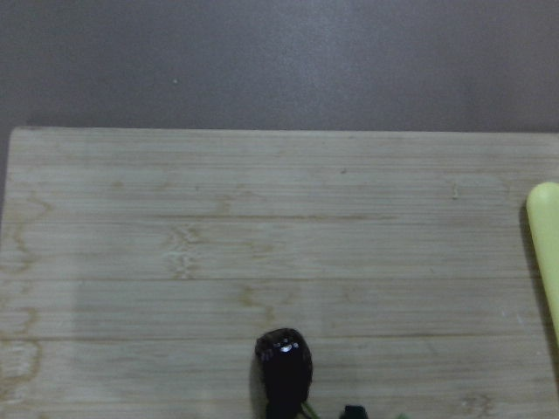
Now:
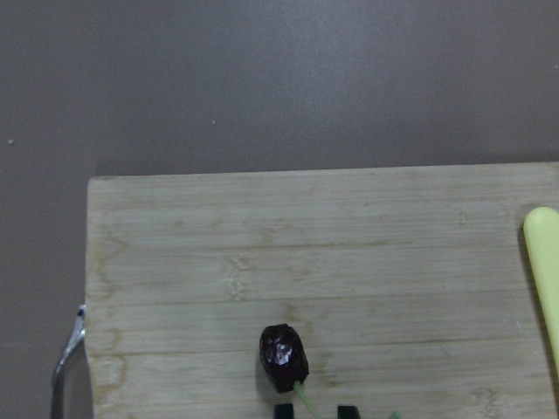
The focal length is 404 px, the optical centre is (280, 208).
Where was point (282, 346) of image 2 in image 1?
moved
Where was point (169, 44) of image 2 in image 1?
out of view
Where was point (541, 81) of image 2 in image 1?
out of view
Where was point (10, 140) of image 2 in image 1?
out of view
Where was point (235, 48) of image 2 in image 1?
out of view
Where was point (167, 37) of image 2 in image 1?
out of view
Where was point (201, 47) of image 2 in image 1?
out of view
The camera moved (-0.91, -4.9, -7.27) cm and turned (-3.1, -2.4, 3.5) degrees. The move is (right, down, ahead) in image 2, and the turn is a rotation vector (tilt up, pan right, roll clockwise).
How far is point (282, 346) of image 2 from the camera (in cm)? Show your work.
Match in image 1: it moved, so can't triangulate
Depth by eye: about 19.6 cm
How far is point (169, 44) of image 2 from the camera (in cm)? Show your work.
Match in image 1: out of view, so can't triangulate
Depth by eye: about 27.0 cm
